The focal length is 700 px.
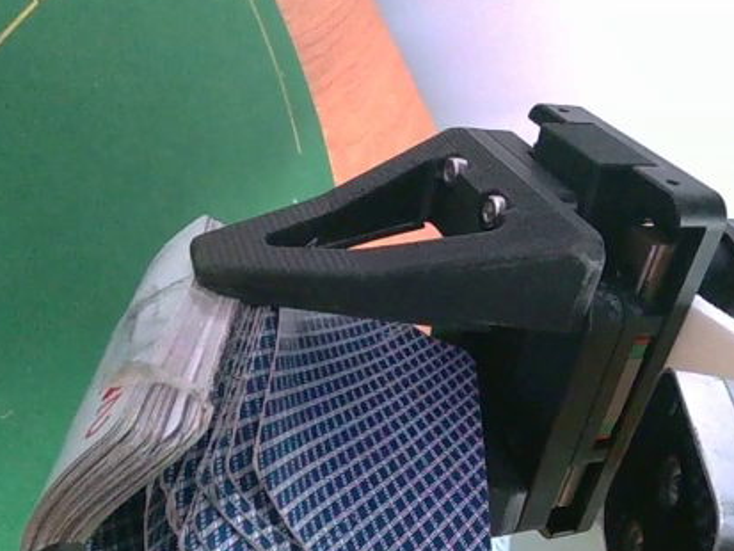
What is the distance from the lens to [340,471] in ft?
0.41

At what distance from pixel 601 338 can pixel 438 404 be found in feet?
0.13

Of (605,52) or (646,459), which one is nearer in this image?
(646,459)

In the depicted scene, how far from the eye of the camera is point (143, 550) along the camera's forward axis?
0.11 metres

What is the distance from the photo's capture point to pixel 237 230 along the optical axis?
0.484 feet

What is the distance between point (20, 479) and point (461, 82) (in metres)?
0.63

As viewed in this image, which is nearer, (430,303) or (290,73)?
(430,303)

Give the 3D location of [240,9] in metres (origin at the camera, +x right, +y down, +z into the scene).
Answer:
(-0.070, -0.149, 0.409)

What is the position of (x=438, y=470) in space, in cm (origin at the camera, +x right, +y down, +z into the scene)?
(1.5, 4.1, 14.3)

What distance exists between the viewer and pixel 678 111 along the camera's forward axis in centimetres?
70.2

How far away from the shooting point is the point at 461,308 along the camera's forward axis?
0.14 metres

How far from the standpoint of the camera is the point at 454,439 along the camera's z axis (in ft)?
0.50

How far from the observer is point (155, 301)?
13.6 centimetres

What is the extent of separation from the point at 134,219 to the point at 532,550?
17.54 inches

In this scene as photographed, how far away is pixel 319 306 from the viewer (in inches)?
5.36

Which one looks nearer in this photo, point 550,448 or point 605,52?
point 550,448

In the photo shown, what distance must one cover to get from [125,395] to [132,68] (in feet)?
0.77

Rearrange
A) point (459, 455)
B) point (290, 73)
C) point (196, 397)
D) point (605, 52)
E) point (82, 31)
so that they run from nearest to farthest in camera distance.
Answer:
point (196, 397), point (459, 455), point (82, 31), point (290, 73), point (605, 52)

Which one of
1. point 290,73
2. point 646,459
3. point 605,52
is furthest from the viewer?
point 605,52

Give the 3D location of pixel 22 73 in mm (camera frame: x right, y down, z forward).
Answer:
(-116, -68, 248)

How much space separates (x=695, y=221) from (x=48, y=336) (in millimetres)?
185

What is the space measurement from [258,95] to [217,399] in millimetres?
308

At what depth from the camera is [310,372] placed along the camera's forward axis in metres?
0.14
